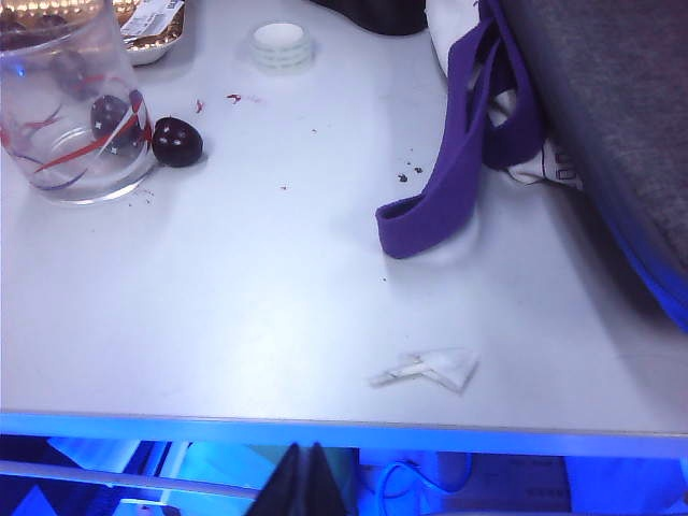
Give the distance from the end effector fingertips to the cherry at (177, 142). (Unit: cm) ~23 cm.
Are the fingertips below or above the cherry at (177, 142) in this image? Below.
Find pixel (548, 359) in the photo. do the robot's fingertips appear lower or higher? Lower.
